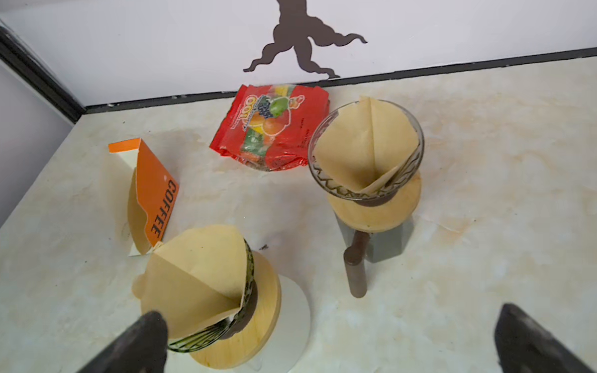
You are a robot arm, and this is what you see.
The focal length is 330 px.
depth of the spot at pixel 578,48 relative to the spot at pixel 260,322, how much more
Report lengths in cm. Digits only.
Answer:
16.3
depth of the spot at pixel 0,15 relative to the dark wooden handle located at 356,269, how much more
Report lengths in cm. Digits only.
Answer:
32.9
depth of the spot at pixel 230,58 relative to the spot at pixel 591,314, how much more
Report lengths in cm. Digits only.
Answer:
33.4
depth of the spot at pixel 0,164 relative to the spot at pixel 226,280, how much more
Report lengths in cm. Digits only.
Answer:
38.2
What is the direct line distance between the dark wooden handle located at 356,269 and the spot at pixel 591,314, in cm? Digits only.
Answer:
23.5
